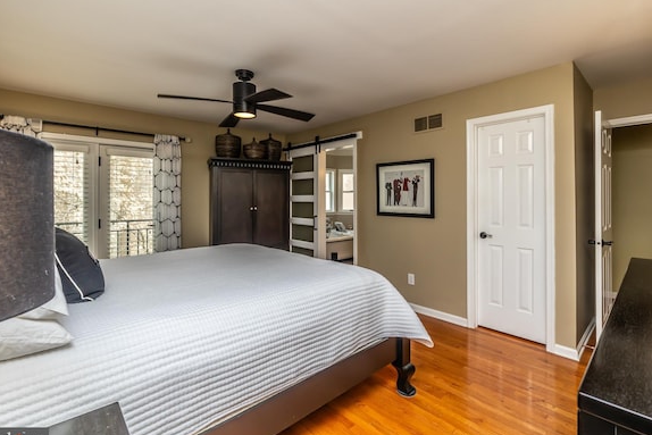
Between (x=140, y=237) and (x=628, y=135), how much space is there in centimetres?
566

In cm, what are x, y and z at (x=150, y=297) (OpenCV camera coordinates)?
(-85, 39, 164)

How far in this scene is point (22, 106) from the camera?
331 cm

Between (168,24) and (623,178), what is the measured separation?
15.0ft

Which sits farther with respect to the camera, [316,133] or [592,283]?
[316,133]

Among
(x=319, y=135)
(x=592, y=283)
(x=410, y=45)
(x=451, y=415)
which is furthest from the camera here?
(x=319, y=135)

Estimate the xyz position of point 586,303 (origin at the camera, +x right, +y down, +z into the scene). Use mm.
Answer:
(2398, 791, 2992)

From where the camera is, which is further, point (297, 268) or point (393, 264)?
point (393, 264)

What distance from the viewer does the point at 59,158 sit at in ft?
11.4

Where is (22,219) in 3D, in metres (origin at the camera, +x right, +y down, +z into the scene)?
(-0.41, 0.00, 0.46)

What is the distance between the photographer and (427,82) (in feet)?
9.94

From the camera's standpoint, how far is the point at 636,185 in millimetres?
3461

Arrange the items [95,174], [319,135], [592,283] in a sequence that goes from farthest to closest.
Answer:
[319,135] > [95,174] > [592,283]

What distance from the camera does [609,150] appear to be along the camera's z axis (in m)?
3.06

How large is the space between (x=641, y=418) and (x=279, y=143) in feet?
15.1

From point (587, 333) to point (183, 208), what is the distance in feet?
15.1

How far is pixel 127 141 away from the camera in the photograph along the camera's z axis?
12.7 ft

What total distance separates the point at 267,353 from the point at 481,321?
257 cm

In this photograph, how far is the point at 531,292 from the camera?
292 centimetres

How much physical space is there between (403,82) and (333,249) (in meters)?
3.42

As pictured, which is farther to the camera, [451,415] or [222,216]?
[222,216]

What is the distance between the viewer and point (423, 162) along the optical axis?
3.57 metres

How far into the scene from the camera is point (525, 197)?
2.92 meters
